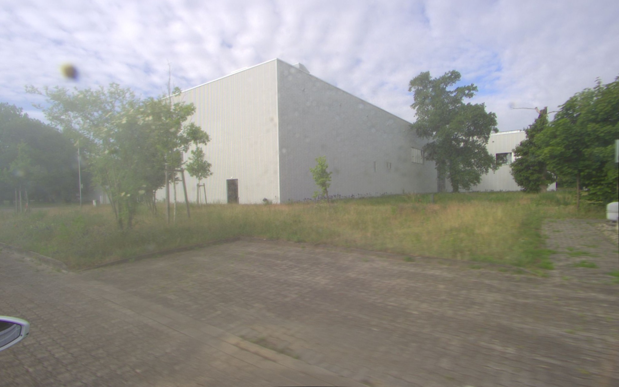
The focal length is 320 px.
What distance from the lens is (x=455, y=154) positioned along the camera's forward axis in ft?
198

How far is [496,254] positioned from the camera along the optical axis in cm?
670

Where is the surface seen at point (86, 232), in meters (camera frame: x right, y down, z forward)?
(-5.51, 0.78, 7.82)

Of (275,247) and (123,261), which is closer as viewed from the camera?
(123,261)

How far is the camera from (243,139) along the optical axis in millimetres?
35217

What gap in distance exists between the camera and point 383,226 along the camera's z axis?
32.3ft

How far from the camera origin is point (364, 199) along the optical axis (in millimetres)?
39951

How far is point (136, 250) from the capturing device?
7374 millimetres

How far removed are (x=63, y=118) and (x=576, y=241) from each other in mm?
13358

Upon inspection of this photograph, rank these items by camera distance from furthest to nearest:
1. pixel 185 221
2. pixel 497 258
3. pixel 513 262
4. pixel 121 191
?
1. pixel 185 221
2. pixel 121 191
3. pixel 497 258
4. pixel 513 262

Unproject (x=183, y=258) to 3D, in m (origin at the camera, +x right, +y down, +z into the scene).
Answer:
(-2.92, 1.31, 7.31)

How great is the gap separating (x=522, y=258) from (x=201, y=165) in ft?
73.9

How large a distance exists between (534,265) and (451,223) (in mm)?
4794

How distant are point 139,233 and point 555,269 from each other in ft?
28.9

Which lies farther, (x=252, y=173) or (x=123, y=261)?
(x=252, y=173)

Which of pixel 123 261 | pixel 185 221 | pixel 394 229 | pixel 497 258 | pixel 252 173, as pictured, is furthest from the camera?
pixel 252 173

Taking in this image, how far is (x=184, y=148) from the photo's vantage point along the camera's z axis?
11.0 m

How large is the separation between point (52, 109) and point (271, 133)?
2608 cm

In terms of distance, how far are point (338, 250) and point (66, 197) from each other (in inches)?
2903

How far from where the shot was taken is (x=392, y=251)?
6.98 meters

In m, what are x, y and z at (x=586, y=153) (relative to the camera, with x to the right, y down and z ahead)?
(12.14, -1.91, 13.89)

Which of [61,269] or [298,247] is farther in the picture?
[298,247]

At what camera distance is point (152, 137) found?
7.12 meters
